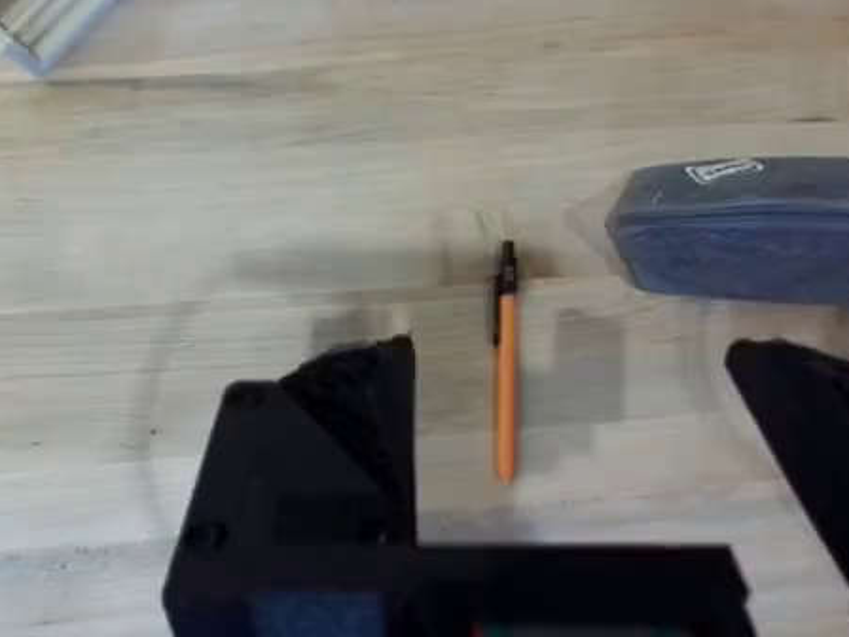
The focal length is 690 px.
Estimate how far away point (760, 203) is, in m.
0.344
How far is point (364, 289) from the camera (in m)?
0.420
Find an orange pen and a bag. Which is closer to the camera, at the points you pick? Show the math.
Orange pen: at (506, 382), depth ≈ 41.6 cm
Bag: at (819, 234), depth ≈ 35.0 cm
Depths: 35.0 < 41.6
Closer to the camera: bag
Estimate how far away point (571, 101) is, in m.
0.432
